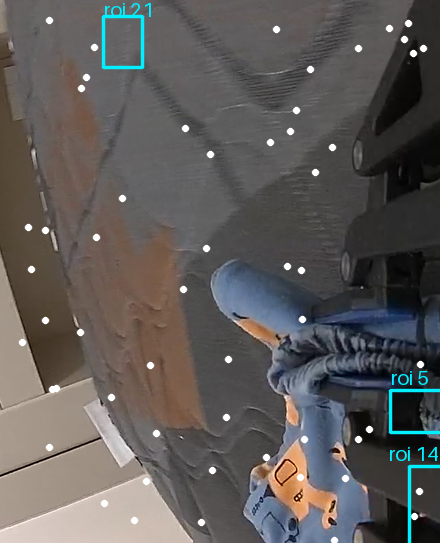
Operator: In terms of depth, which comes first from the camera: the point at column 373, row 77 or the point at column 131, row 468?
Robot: The point at column 373, row 77.
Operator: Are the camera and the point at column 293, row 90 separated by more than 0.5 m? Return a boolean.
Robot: False
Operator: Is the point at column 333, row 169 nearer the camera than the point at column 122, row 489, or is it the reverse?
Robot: The point at column 333, row 169.
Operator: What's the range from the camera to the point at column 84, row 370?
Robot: 1.99 m.
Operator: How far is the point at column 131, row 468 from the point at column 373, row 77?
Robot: 2.14 m.
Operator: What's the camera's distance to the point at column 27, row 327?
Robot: 2.14 m.
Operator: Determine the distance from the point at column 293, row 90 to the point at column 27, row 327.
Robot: 2.09 m.
